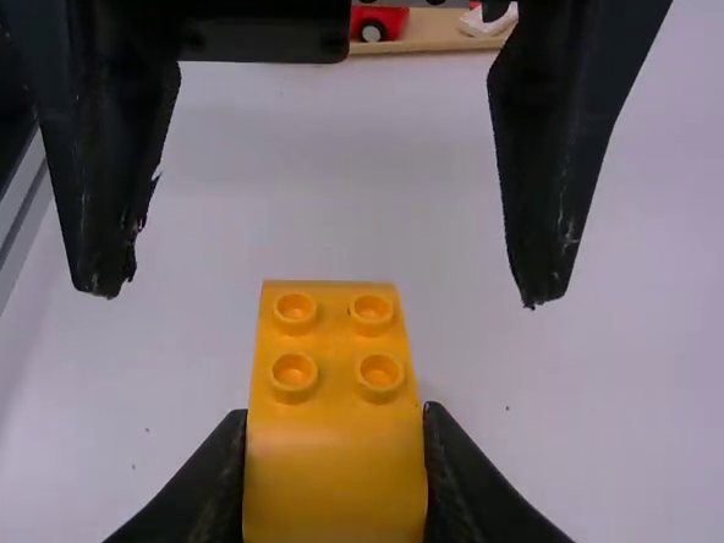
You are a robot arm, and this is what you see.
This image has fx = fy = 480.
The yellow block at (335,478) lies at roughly 3.2 in from the camera.
